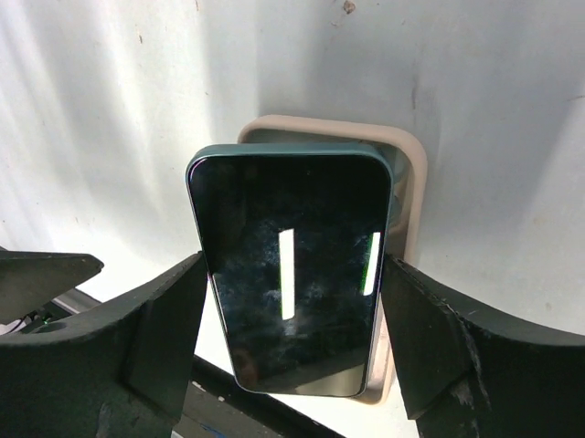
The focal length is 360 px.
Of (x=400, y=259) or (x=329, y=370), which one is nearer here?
(x=400, y=259)

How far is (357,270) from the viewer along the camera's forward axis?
139 millimetres

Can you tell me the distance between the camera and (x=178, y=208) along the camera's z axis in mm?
214

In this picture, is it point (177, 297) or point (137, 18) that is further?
point (137, 18)

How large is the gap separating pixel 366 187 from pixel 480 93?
0.04 meters

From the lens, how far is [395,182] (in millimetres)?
136

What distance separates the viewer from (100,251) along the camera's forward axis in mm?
292

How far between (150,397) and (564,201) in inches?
5.29

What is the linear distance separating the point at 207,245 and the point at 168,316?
0.133ft

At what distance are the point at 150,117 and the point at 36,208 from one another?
20.5 centimetres

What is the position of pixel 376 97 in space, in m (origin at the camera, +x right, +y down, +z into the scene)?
(0.028, -0.044, 0.126)

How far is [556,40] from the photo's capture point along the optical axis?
9.6 centimetres

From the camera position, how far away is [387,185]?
120 millimetres

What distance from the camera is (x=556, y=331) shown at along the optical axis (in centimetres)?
7.3

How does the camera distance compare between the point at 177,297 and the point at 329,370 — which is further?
the point at 329,370

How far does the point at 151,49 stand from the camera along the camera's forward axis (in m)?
0.17

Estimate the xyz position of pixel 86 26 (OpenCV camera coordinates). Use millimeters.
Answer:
(-108, -101, 182)

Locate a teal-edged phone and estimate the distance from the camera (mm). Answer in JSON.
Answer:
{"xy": [288, 275], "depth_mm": 144}

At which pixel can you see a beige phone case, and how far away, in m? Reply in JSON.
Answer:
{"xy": [411, 182], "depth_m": 0.133}
